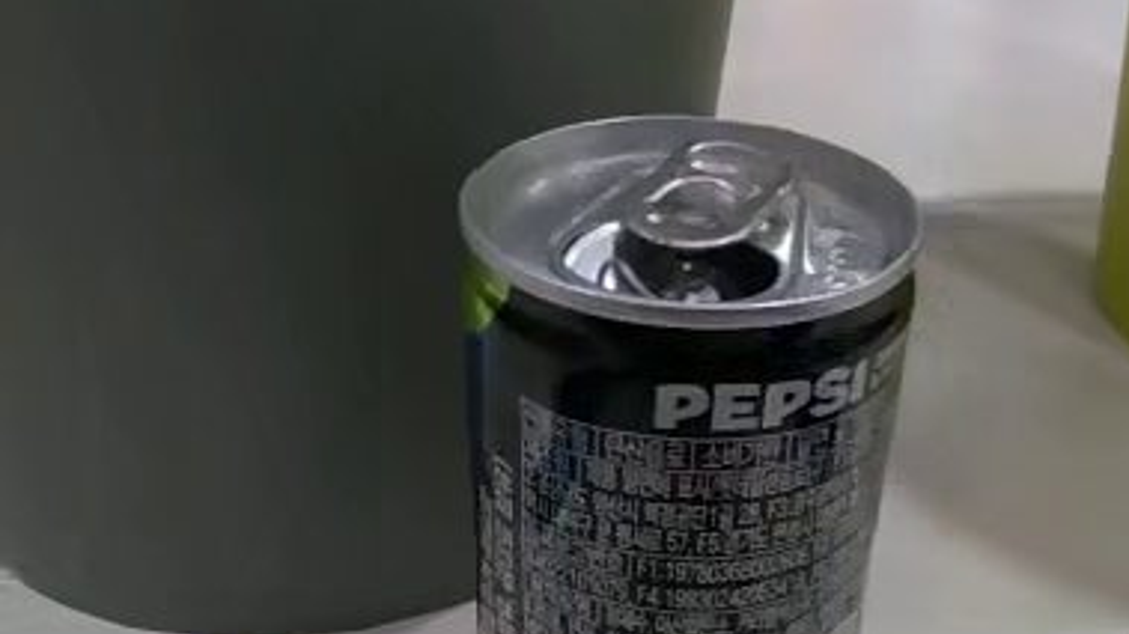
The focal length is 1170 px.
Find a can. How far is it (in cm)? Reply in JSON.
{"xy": [683, 400], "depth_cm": 11.6}
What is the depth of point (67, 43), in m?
0.148
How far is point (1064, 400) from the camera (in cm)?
29.3
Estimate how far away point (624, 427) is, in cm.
11.8
